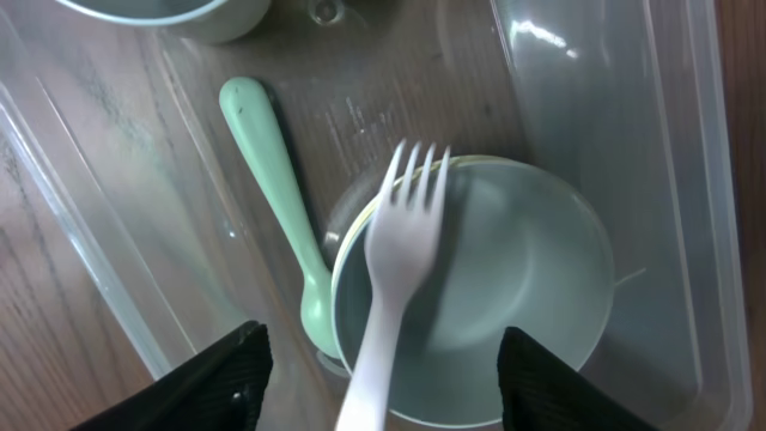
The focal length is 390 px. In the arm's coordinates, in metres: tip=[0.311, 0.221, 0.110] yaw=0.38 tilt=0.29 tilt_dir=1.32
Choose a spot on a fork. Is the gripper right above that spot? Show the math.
Fork: at (405, 225)
Where the gripper would land: (353, 273)
Error right in the image ≈ 0.019 m
Error up in the image ≈ 0.020 m
Image right, in the arm's axes = (cos(yaw), sin(yaw)) = (cos(0.38), sin(0.38)) = (0.929, 0.371)
Image up, in the arm's axes = (-sin(yaw), cos(yaw)) = (-0.371, 0.929)
Move = error right × image right + error up × image up = 0.019 × (0.929, 0.371) + 0.020 × (-0.371, 0.929) = (0.010, 0.026) m
Target = tip + move = (0.311, 0.221) + (0.010, 0.026) = (0.321, 0.247) m
Length of the move = √(0.010² + 0.026²) = 0.028 m
Lined up (within 0.02 m)? 0.028 ≥ 0.02, so no
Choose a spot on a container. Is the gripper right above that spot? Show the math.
Container: at (554, 84)
Where the gripper would land: (353, 273)
Error right in the image ≈ 0.114 m
Error up in the image ≈ 0.081 m
Image right, in the arm's axes = (cos(yaw), sin(yaw)) = (cos(0.38), sin(0.38)) = (0.929, 0.371)
Image up, in the arm's axes = (-sin(yaw), cos(yaw)) = (-0.371, 0.929)
Move = error right × image right + error up × image up = 0.114 × (0.929, 0.371) + 0.081 × (-0.371, 0.929) = (0.076, 0.118) m
Target = tip + move = (0.311, 0.221) + (0.076, 0.118) = (0.387, 0.339) m
Length of the move = √(0.076² + 0.118²) = 0.140 m
Lined up (within 0.02 m)? 0.140 ≥ 0.02, so no
